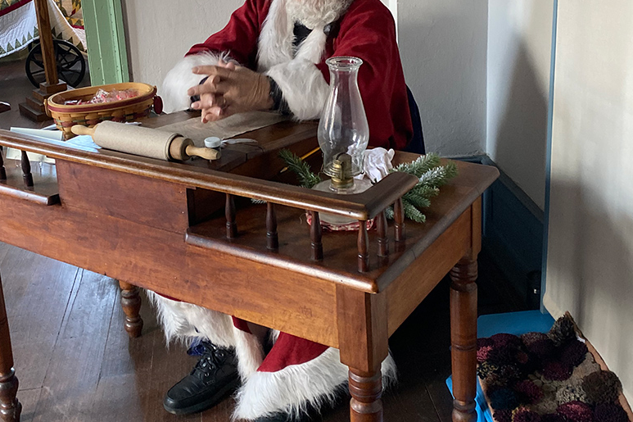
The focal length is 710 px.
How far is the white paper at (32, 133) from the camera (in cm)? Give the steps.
Opposite edges: (9, 130), (61, 136)
Physical size ≈ 12.1 cm
Size in pixels = √((61 - 9)² + (136 - 130)²) = 52 px
Depth = focal length · physical size / size in pixels = 710 · 12.1 / 52 = 165.2 cm
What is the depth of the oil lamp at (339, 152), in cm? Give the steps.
Opposite edges: (352, 56), (336, 228)
Physical size ≈ 32.4 cm
Size in pixels = √((352 - 336)² + (228 - 56)²) = 173 px
Depth = focal length · physical size / size in pixels = 710 · 32.4 / 173 = 133.0 cm
